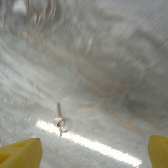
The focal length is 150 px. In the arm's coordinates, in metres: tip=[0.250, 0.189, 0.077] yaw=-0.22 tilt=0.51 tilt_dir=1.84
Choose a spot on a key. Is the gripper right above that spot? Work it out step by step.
Key: at (59, 118)
Where the gripper would land: (110, 121)
Error right in the image ~ -0.060 m
Error up in the image ~ 0.002 m
Image right, in the arm's axes = (cos(yaw), sin(yaw)) = (cos(-0.22), sin(-0.22)) = (0.976, -0.218)
Image up, in the arm's axes = (-sin(yaw), cos(yaw)) = (0.218, 0.976)
Move = error right * image right + error up * image up = -0.060 * (0.976, -0.218) + 0.002 * (0.218, 0.976) = (-0.058, 0.015) m
Target = tip + move = (0.250, 0.189) + (-0.058, 0.015) = (0.192, 0.204) m
Distance to move = sqrt((-0.058)**2 + 0.015**2) = 0.060 m
Lined up (within 0.02 m)? 0.060 >= 0.02, so no
